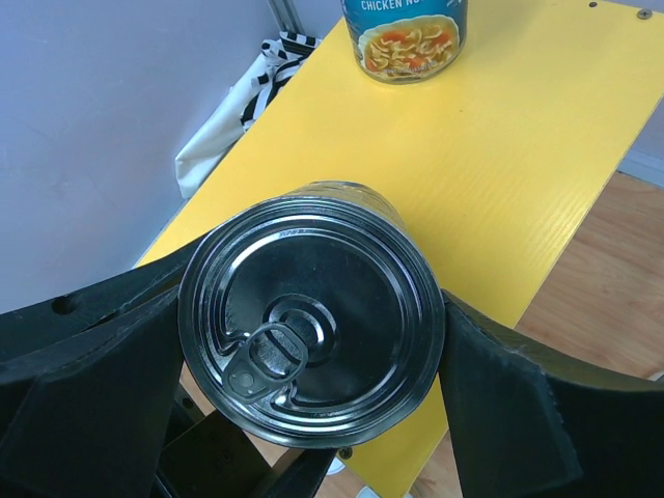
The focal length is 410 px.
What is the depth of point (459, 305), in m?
0.121
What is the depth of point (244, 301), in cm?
12.4
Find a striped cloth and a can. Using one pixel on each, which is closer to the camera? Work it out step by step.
Striped cloth: at (286, 52), depth ≈ 77.0 cm
Can: at (407, 40), depth ≈ 26.1 cm
Comparison: 26.1 < 77.0
Closer: can
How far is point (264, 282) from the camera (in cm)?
12.2
